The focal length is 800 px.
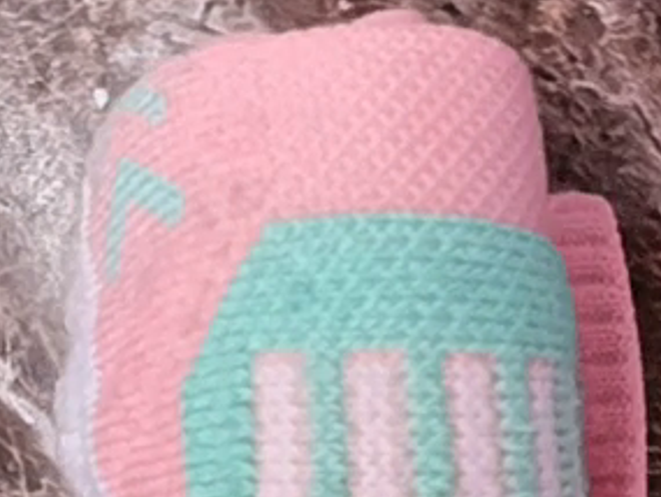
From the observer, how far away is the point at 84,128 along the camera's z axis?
11.6cm

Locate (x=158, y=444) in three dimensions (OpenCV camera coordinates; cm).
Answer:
(-1.4, 1.6, 6.2)

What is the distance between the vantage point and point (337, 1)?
0.364ft

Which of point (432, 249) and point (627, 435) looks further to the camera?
point (627, 435)

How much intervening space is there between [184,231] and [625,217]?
0.06 meters

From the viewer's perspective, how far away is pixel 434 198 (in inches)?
2.40

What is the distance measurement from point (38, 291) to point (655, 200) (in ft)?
0.30

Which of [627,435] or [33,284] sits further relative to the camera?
[33,284]

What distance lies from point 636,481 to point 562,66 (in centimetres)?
5.6

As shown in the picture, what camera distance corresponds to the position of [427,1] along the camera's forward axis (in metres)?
0.11

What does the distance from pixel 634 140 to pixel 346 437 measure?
0.07 metres

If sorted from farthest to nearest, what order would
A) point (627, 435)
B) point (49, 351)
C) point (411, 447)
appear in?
point (49, 351) → point (627, 435) → point (411, 447)

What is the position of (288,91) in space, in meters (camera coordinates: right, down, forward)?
(-0.003, -0.013, 0.065)

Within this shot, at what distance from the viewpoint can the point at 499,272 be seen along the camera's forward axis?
6.1 centimetres

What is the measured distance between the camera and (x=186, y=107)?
6.9 centimetres

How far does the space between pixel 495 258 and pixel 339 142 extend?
0.60 inches

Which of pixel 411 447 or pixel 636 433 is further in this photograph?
pixel 636 433

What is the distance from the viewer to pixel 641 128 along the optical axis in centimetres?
10.3

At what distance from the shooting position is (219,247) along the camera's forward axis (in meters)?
0.06

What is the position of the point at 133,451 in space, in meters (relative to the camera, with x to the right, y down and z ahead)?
(-0.017, 0.017, 0.064)

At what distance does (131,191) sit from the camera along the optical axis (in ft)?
0.24

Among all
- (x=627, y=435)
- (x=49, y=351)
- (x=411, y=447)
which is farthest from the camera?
(x=49, y=351)

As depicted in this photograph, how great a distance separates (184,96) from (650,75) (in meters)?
0.07
